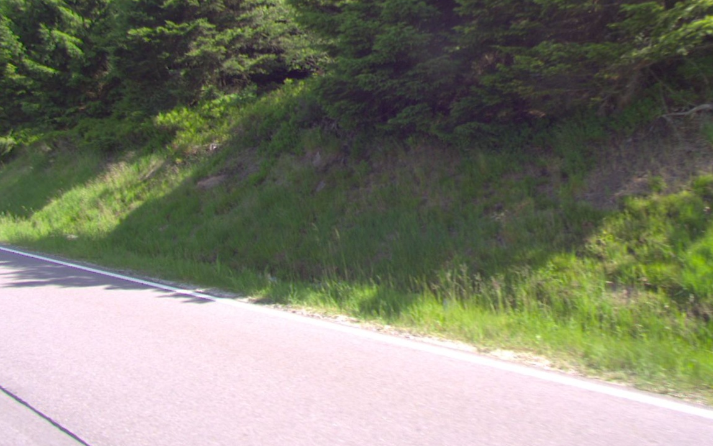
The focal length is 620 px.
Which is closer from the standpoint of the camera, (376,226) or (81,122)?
(376,226)

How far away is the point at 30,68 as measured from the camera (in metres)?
28.1

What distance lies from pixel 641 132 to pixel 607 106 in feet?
1.95

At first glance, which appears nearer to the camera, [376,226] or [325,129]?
[376,226]

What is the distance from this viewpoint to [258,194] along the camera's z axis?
42.5 feet

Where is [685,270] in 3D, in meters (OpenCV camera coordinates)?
(3.56, 0.50, 6.58)

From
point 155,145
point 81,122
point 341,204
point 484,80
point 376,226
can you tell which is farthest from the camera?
point 81,122

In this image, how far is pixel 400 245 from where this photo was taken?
9.39m

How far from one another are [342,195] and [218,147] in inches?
252

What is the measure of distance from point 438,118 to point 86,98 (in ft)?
79.2

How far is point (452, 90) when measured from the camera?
33.3ft

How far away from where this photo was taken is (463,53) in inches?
444

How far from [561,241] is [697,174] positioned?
1.85 m

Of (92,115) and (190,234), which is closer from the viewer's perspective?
(190,234)

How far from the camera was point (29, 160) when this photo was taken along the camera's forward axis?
88.2 ft

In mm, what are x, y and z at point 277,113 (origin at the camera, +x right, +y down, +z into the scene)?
(-1882, -2570, 14845)

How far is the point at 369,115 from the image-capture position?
11.1m

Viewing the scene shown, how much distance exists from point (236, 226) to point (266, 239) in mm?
1165

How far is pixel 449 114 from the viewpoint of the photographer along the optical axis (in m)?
11.1

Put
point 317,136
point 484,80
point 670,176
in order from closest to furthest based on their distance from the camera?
point 670,176 → point 484,80 → point 317,136

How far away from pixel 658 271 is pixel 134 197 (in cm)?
1434

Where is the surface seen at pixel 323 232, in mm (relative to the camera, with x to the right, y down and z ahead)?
(-539, 135, 10711)

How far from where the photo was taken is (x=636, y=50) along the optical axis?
736 centimetres
